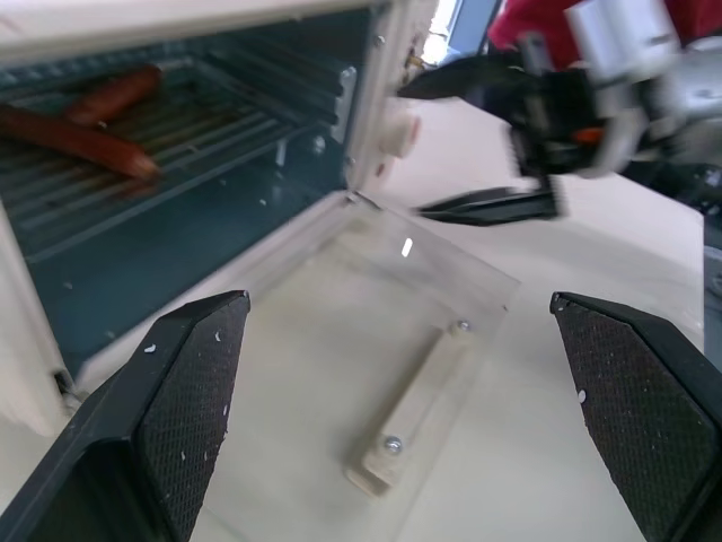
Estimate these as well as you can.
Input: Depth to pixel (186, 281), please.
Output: Approx. 28.0 cm.
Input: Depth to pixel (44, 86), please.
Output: Approx. 29.7 cm.
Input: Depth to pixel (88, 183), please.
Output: Approx. 27.0 cm.
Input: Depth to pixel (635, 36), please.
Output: Approx. 19.5 cm.
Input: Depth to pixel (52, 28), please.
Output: Approx. 11.1 cm.
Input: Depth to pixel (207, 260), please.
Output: Approx. 29.7 cm.
